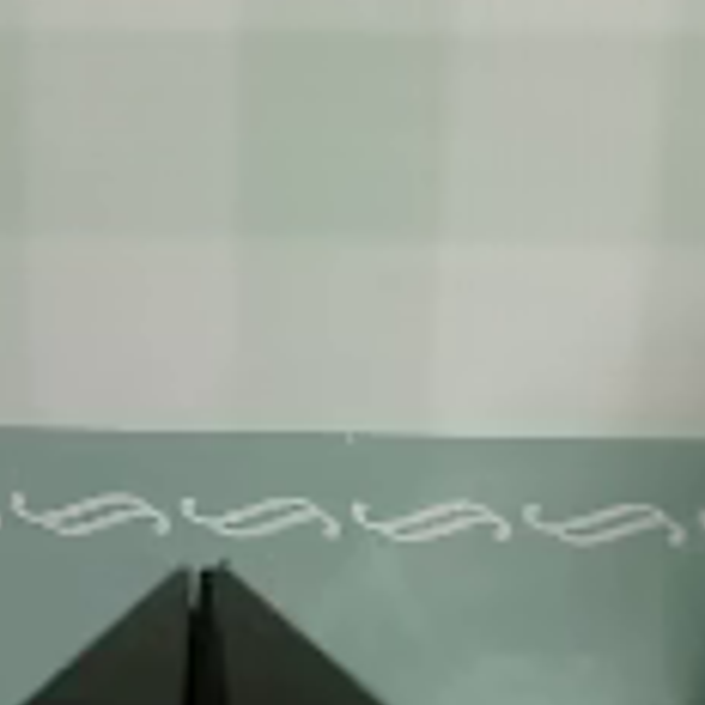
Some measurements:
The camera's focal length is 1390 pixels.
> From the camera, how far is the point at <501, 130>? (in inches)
Maybe 11.4 inches.
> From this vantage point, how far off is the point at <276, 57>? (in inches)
That's 11.0 inches.
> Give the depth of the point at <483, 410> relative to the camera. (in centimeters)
30.9 centimeters, roughly.
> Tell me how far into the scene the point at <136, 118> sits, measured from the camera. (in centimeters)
Approximately 28.2 centimeters.
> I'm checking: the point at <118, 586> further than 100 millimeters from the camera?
Yep.
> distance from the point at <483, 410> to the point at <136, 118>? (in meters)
Estimated: 0.098 meters.
